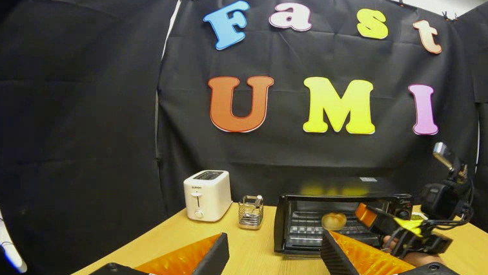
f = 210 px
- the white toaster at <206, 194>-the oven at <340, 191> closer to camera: the oven
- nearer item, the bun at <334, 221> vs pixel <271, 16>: the bun at <334, 221>
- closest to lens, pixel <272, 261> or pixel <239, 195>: pixel <272, 261>
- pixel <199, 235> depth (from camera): 20.2 inches
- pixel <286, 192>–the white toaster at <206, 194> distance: 11.2 inches
